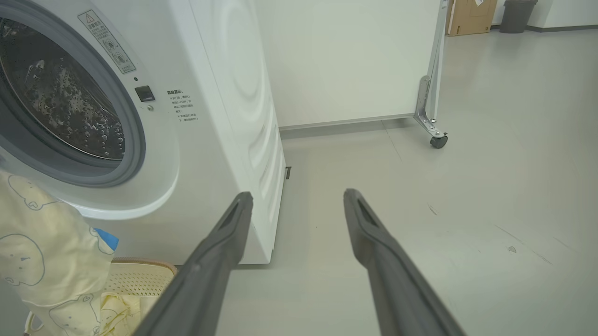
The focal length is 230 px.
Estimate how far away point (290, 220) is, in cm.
70.0
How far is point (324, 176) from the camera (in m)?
0.845
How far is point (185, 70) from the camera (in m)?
0.290
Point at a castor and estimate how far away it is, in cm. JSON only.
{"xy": [438, 140], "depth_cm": 86.7}
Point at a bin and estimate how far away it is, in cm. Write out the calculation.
Position in the image: (516, 14)
Endpoints: (503, 13), (529, 18)
Size in the image = sqrt((529 - 503)**2 + (18 - 13)**2) = 26 px
Real size ~ 25.8 cm
Distance = focal length * real size / size in the image = 230 * 25.8 / 26 = 228.2 cm
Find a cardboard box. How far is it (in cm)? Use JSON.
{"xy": [469, 17], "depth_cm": 223.6}
